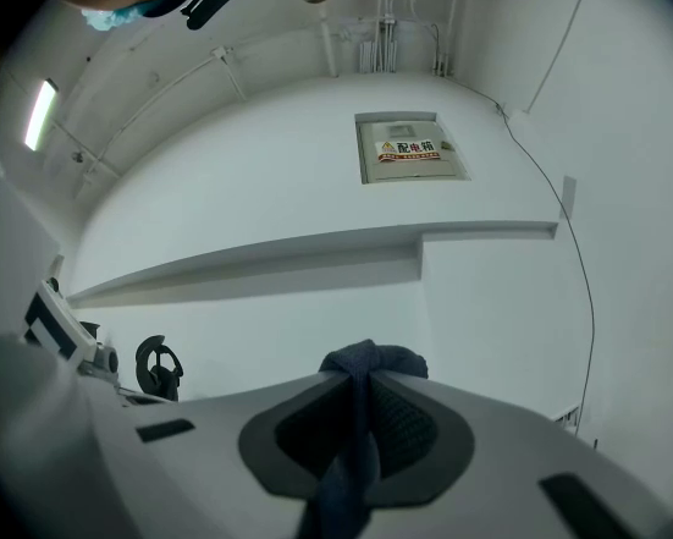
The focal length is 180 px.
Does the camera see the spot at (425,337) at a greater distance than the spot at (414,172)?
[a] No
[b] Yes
a
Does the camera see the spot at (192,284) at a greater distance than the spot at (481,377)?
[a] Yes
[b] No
a
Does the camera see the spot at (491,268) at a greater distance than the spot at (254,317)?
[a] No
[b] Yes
a
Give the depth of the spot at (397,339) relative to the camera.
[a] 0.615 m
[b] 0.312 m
a
